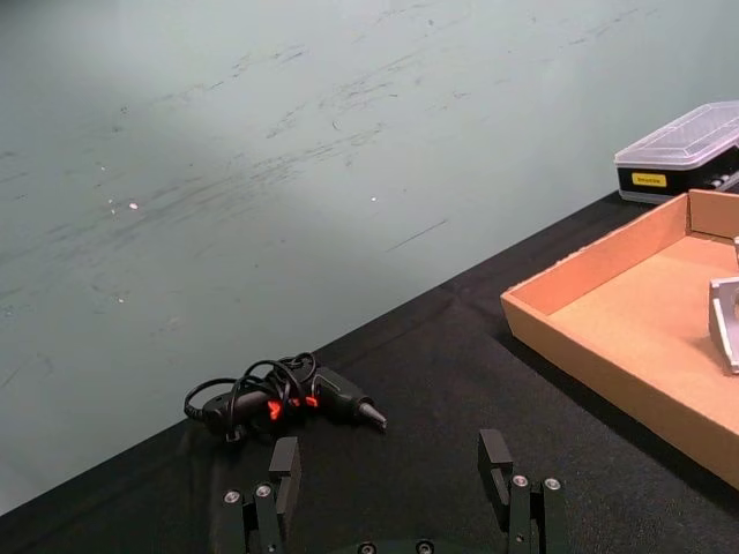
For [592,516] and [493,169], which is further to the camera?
[493,169]

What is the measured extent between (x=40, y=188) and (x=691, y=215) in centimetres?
73.9

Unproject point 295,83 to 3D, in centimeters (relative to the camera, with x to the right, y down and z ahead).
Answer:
(-10.8, -26.3, 64.0)

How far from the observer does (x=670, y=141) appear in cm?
47.1

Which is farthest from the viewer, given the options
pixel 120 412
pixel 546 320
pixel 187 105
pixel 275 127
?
pixel 120 412

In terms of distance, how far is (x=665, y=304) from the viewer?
332 mm

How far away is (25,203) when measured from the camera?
589 mm

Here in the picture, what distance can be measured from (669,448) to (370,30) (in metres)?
0.619

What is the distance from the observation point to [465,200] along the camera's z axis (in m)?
0.773

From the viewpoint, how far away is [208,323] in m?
0.707

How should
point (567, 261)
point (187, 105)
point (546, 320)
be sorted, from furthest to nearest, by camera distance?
point (187, 105) → point (567, 261) → point (546, 320)

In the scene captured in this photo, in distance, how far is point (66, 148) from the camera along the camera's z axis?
1.915 feet

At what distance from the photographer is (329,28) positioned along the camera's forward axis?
631mm

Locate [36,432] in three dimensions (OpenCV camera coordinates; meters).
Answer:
(-0.507, 0.245, 0.681)

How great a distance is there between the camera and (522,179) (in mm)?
794

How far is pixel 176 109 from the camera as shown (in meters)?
0.606

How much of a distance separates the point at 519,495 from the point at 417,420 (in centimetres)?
19.1

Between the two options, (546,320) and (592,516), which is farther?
(546,320)

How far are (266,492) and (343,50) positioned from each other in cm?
63.2

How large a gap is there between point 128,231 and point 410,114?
44.6cm

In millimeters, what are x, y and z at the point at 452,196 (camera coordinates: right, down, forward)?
(135, -123, 764)

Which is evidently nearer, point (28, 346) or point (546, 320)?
point (546, 320)

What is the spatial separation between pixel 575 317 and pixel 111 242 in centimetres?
59.7
